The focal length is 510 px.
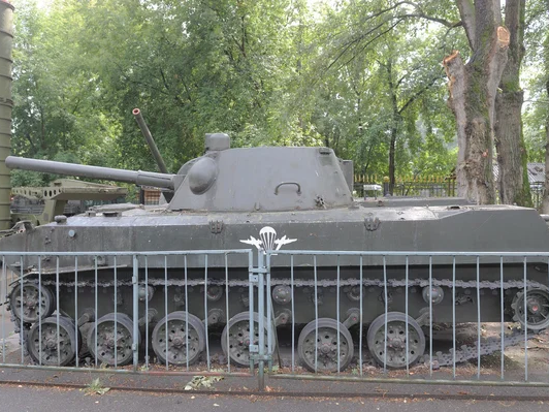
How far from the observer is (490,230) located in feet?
18.4

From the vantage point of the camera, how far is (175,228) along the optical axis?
19.4ft

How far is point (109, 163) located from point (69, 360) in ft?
53.4

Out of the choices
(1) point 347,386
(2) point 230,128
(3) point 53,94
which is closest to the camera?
(1) point 347,386

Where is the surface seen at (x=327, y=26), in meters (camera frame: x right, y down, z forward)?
(1.61, -5.44, 15.42)

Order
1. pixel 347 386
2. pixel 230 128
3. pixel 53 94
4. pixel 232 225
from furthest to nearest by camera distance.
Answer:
1. pixel 53 94
2. pixel 230 128
3. pixel 232 225
4. pixel 347 386

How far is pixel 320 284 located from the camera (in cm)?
565

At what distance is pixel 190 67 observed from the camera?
62.1 feet

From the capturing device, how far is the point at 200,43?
1835cm

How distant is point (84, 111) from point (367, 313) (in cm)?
2090

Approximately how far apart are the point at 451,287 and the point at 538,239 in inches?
42.0

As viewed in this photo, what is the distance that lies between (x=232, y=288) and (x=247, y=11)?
1450cm

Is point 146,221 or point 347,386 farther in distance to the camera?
point 146,221

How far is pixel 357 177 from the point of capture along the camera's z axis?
2669 centimetres

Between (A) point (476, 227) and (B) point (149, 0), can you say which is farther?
(B) point (149, 0)

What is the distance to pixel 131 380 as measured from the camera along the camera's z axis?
5.17m

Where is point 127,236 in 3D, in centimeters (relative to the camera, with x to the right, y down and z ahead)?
(-173, 36, 596)

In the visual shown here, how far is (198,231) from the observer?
5882 millimetres

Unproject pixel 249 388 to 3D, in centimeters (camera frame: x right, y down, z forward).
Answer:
(-24, 175, 486)

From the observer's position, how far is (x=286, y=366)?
18.7 ft

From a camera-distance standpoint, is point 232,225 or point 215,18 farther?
point 215,18

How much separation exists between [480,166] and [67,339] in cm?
836

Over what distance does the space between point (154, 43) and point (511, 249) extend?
16390mm
